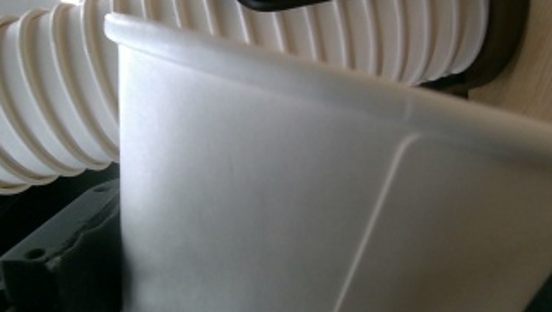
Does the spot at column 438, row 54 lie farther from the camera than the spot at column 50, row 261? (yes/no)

yes

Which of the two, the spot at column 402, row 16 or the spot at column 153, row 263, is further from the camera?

the spot at column 402, row 16

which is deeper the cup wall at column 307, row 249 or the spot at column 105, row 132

the spot at column 105, row 132

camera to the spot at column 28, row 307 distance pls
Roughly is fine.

approximately 6 cm

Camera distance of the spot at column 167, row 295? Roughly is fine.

approximately 7 cm

